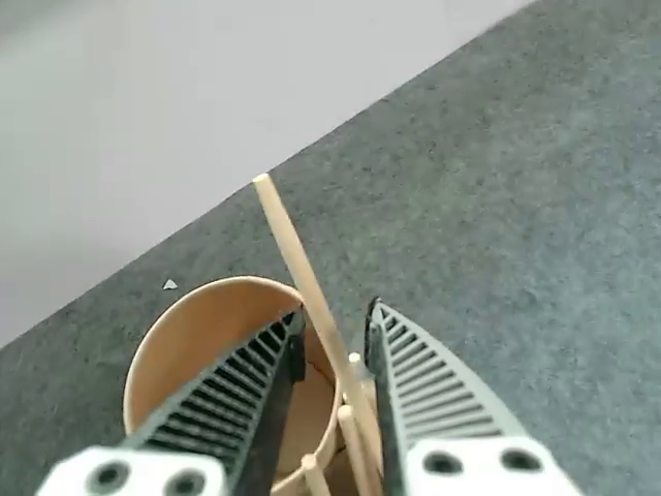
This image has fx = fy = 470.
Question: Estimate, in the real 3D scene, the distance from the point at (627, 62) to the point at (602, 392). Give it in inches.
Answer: 12.4 inches.

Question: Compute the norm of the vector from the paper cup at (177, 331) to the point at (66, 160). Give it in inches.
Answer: 8.7 inches.

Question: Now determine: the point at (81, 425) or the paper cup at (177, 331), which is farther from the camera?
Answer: The point at (81, 425).

